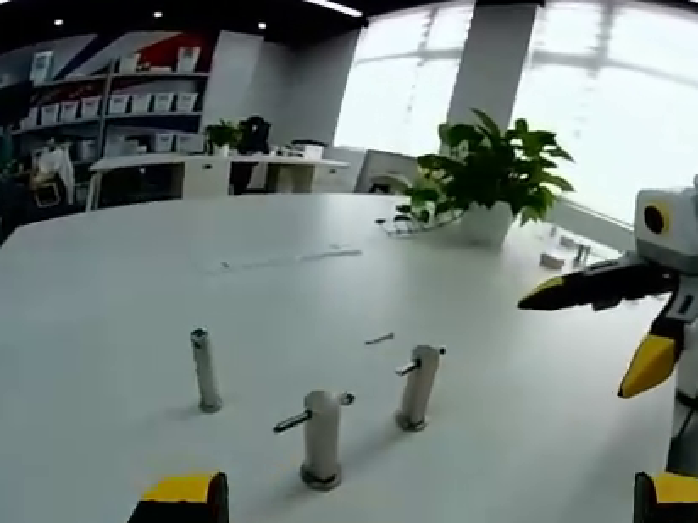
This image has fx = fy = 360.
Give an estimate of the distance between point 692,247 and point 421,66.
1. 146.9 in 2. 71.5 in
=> 1. 146.9 in
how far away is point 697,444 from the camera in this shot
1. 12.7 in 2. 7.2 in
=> 2. 7.2 in
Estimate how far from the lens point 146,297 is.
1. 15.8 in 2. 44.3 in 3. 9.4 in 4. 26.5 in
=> 1. 15.8 in
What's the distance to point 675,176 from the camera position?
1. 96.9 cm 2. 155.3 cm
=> 2. 155.3 cm
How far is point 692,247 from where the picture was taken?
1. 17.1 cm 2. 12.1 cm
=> 1. 17.1 cm
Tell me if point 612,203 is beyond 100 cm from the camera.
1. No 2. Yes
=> 2. Yes
